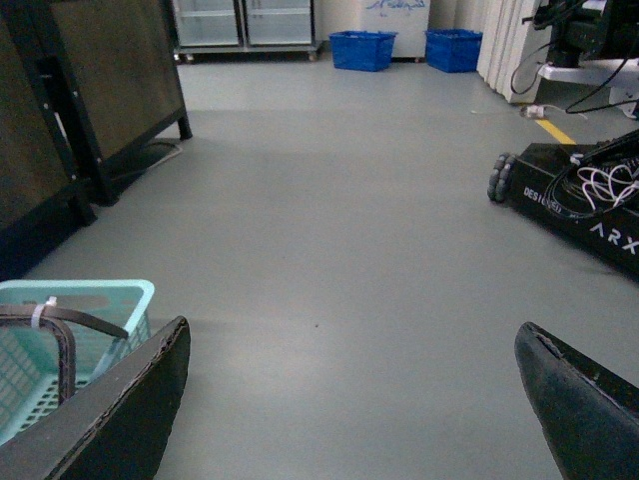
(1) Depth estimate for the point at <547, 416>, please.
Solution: 0.087m
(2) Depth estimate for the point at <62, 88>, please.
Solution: 1.168m
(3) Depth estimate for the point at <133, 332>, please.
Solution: 0.632m
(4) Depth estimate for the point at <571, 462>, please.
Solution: 0.081m
